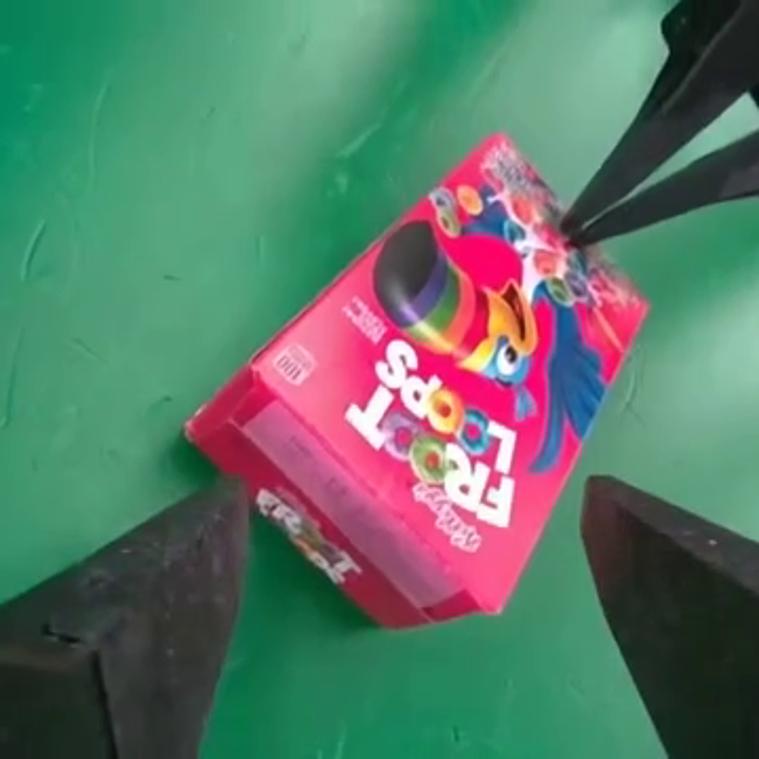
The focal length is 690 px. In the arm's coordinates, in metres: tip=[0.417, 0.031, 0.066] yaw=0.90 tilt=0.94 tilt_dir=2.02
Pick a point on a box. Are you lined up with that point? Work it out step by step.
Box: pixel (399, 422)
Spot straight below the gripper: (262, 573)
Error right in the image ~ 0.007 m
Error up in the image ~ 0.022 m
Image right, in the arm's axes = (cos(yaw), sin(yaw)) = (cos(0.90), sin(0.90)) = (0.622, 0.783)
Image up, in the arm's axes = (-sin(yaw), cos(yaw)) = (-0.783, 0.622)
Move = error right * image right + error up * image up = 0.007 * (0.622, 0.783) + 0.022 * (-0.783, 0.622) = (-0.013, 0.019) m
Target = tip + move = (0.417, 0.031) + (-0.013, 0.019) = (0.404, 0.050) m
Distance to move = sqrt((-0.013)**2 + 0.019**2) = 0.023 m
Lined up (within 0.02 m)? 0.023 >= 0.02, so no
